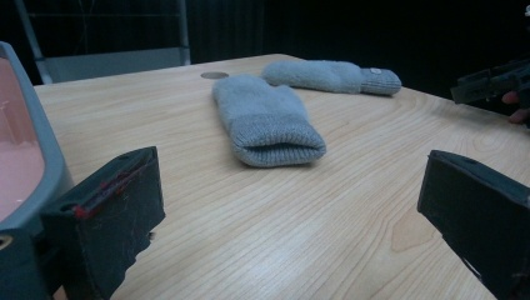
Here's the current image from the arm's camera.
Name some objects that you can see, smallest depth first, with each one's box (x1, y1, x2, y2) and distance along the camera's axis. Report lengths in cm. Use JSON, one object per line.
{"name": "gray knit mitten", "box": [212, 75, 326, 168], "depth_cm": 23.5}
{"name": "gray knit mitten", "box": [261, 60, 401, 95], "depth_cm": 43.7}

